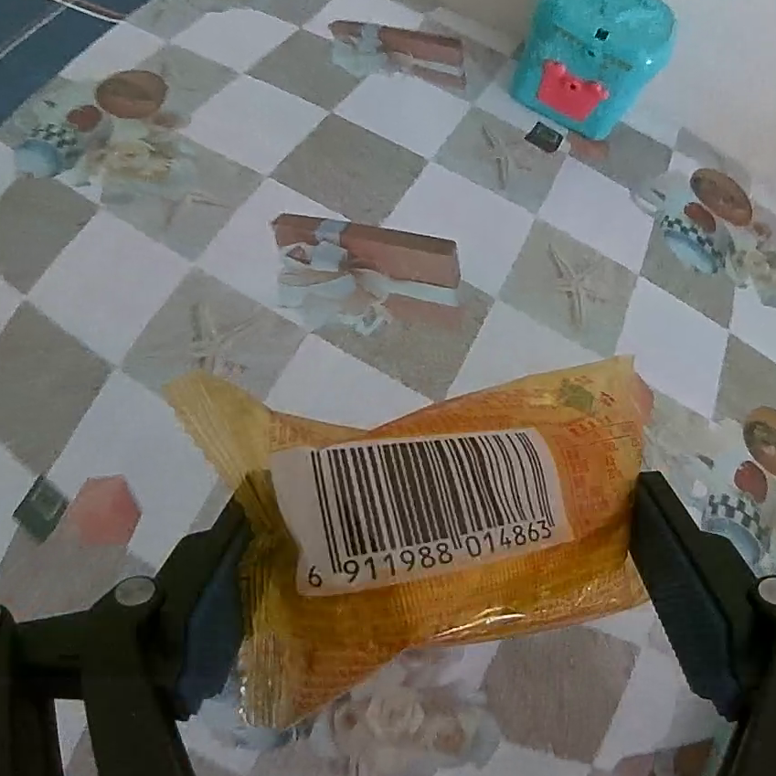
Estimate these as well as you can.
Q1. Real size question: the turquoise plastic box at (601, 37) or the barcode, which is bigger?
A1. The turquoise plastic box

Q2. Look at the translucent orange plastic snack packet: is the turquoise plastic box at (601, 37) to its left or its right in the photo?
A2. Right

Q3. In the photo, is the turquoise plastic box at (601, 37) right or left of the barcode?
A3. Right

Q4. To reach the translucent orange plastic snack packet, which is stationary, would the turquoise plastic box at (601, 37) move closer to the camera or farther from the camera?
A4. Closer

